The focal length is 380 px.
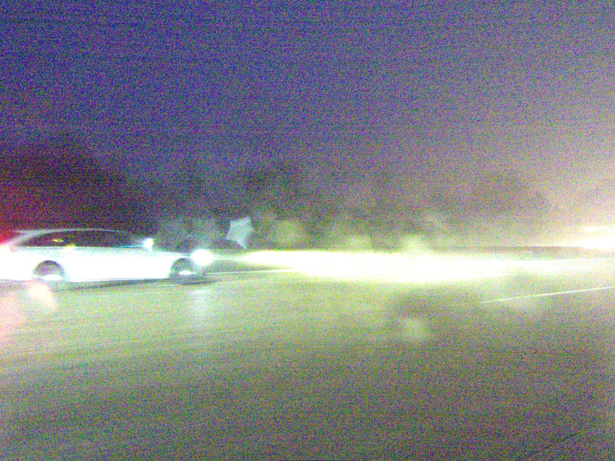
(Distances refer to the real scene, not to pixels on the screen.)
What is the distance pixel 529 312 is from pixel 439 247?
1333 cm

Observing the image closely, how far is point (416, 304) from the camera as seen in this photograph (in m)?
7.84

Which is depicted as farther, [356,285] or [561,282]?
[561,282]

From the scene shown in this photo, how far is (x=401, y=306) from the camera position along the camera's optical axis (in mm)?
7524

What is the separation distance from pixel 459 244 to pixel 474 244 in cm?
124

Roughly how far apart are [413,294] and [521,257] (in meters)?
17.1

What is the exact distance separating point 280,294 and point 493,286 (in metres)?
5.97

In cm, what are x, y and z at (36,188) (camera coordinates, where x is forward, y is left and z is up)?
(4359, 3027, 454)

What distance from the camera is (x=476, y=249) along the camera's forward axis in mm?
21506

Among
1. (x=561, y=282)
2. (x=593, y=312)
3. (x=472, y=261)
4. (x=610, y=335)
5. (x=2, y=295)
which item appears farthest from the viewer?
(x=472, y=261)

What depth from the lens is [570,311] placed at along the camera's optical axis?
727 centimetres

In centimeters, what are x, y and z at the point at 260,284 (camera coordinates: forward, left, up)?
(1003, 124, -137)

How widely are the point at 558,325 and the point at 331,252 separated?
11.1m

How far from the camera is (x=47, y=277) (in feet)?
29.5

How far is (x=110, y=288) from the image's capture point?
9.31 metres

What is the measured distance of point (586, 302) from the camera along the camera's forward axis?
819cm

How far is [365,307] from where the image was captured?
762 centimetres

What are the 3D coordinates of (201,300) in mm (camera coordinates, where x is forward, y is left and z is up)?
(7953, 2202, -1402)

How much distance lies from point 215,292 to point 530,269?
40.6 feet

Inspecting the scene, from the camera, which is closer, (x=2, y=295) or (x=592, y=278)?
(x=2, y=295)

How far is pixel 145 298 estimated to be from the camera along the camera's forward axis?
8012mm

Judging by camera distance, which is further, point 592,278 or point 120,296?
point 592,278

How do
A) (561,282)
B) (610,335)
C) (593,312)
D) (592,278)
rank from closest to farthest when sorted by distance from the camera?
(610,335) < (593,312) < (561,282) < (592,278)
